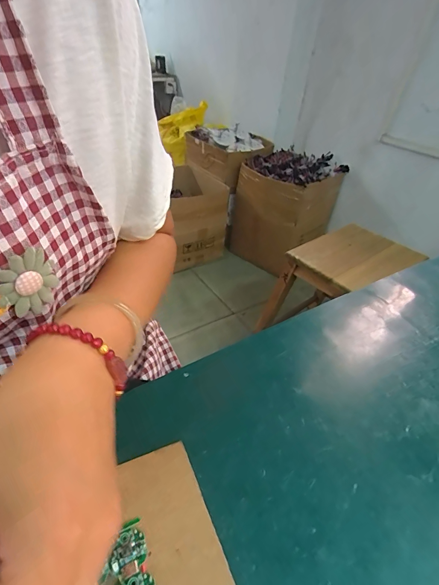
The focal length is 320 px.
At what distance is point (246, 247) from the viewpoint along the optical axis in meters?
1.716

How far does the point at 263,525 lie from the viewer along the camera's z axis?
8.25 inches

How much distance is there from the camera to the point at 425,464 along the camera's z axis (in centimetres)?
25.0

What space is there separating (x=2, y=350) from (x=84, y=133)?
0.494 ft

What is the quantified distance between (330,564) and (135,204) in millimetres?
296

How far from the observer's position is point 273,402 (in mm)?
281

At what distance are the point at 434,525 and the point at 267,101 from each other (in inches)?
73.28

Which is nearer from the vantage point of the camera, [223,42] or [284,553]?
[284,553]

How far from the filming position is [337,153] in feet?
5.103

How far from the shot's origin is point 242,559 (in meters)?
0.195

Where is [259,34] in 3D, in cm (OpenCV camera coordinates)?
(19.9, -128.7, 158.5)

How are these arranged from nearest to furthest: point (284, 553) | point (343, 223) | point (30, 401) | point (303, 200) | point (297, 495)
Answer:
1. point (30, 401)
2. point (284, 553)
3. point (297, 495)
4. point (303, 200)
5. point (343, 223)

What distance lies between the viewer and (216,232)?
1.622 metres

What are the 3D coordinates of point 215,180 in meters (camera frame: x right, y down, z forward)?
(-0.018, -0.560, 1.594)

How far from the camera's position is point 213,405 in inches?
10.55

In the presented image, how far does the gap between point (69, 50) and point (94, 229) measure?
10.2cm

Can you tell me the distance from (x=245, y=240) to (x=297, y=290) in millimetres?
379

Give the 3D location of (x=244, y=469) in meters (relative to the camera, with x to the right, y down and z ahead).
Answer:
(0.019, 0.130, 0.234)

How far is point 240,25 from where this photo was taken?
64.13 inches

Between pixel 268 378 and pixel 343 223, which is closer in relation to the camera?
pixel 268 378

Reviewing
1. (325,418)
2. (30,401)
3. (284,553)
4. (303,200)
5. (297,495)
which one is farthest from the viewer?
(303,200)

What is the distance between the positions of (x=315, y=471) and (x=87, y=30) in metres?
0.323

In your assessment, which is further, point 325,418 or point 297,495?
point 325,418
